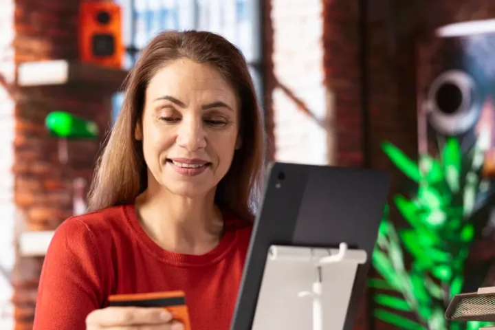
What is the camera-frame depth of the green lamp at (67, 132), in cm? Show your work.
Edges: (58, 159), (97, 125)
Physical span across the view ~ 12.9 cm
Span in pixels = sqrt((97 - 58)**2 + (159 - 125)**2) = 52 px
Focal length ~ 2090 px
Distance from the camera = focal length * physical span / span in pixels = 2090 * 12.9 / 52 = 518.5 cm
